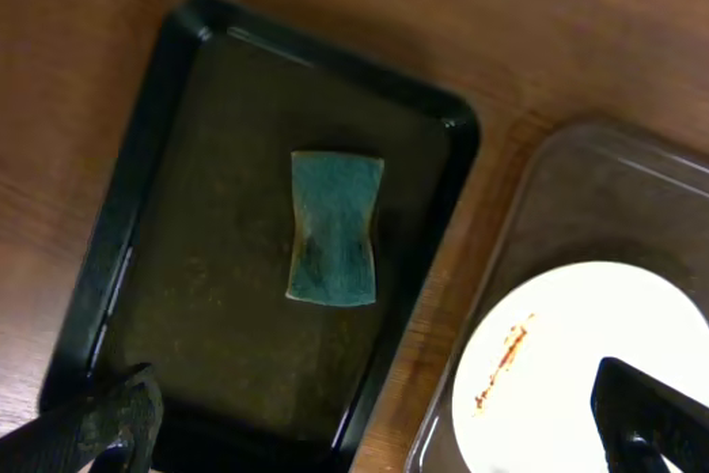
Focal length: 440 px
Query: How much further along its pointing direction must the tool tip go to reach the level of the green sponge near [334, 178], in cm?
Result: 17.6 centimeters
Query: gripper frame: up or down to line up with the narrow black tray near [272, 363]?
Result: Down
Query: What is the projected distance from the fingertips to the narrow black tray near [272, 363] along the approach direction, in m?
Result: 0.157 meters
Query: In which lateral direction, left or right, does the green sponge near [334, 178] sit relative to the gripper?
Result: Left
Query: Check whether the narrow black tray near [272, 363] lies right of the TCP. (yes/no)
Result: No
